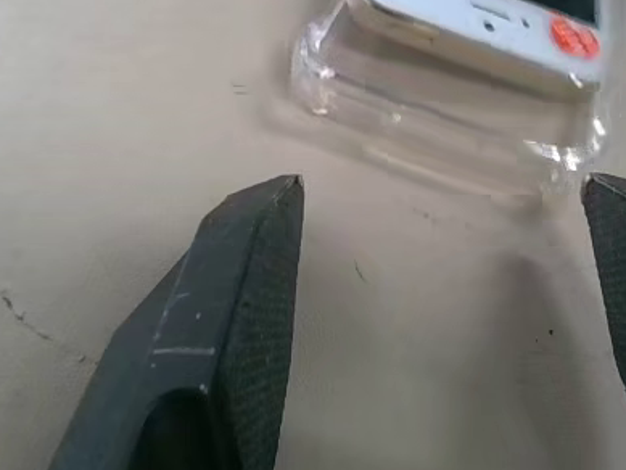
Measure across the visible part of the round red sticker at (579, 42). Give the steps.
Real size ≈ 1.1 cm
Edges: (551, 29), (598, 51)
Size in the image = sqrt((598 - 551)^2 + (51 - 29)^2) = 52 px
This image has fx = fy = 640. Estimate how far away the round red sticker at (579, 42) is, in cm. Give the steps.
Depth = focal length * real size / size in the image = 640 * 1.1 / 52 = 13.5 cm
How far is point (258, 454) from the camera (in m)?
0.072
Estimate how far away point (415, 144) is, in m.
0.116
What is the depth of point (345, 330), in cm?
9.3
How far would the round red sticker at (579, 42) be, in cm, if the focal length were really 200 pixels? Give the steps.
Depth = focal length * real size / size in the image = 200 * 1.1 / 52 = 4.2 cm
